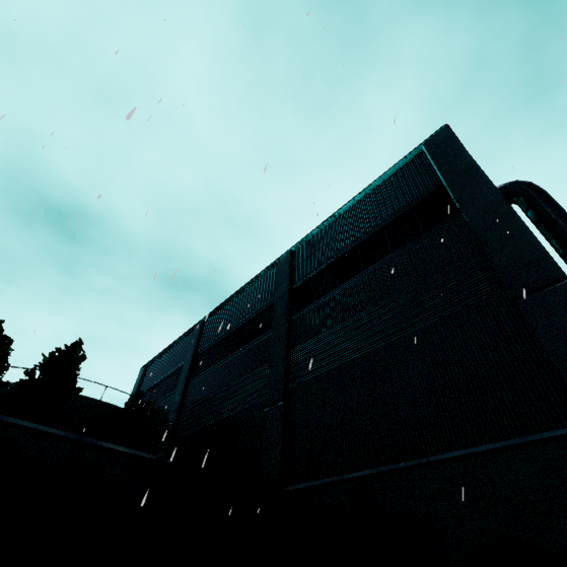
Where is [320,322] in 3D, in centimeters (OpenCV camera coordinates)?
(130, 137, 1154)

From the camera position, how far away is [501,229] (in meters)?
7.67

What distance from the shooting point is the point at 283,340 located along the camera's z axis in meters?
12.3

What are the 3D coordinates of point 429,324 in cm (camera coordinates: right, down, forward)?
(366, 102, 815)

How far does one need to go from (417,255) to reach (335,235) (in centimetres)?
458

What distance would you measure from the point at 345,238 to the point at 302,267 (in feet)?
7.97

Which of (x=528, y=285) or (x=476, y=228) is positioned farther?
(x=476, y=228)

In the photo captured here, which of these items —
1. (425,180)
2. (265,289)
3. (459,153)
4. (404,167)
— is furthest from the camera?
(265,289)

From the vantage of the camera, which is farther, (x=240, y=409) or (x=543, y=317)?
(x=240, y=409)

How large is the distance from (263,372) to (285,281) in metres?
4.09

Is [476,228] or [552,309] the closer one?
[552,309]

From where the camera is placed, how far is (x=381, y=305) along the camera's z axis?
9.68 m

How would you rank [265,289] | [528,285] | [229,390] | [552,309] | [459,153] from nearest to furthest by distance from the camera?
[552,309]
[528,285]
[459,153]
[229,390]
[265,289]

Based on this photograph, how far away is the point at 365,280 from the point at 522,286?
4663 millimetres

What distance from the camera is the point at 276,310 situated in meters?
13.8

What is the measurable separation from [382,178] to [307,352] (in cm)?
743

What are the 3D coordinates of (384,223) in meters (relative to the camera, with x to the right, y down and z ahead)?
(3.61, -2.13, 11.49)

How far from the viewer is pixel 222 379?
48.7 ft

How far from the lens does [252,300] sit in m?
16.7

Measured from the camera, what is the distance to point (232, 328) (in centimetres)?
1677

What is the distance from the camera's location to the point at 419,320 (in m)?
8.43

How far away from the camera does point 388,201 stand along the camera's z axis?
471 inches

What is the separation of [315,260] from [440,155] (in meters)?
5.94
